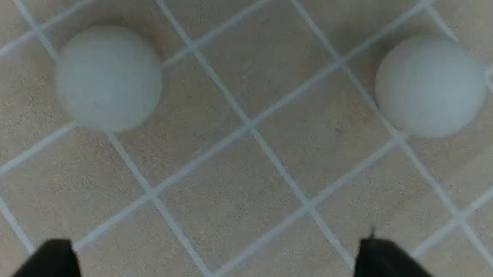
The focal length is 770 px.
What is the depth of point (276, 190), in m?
0.304
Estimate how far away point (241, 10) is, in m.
0.323
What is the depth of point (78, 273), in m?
0.111
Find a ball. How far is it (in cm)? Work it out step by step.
Location: (429, 80)
Edges: (375, 86), (485, 86)
Size in pixels = 485 - 375 = 110 px
True size ≈ 4.0 cm
Distance = focal length × true size / size in pixels = 770 × 4.0 / 110 = 28.0 cm
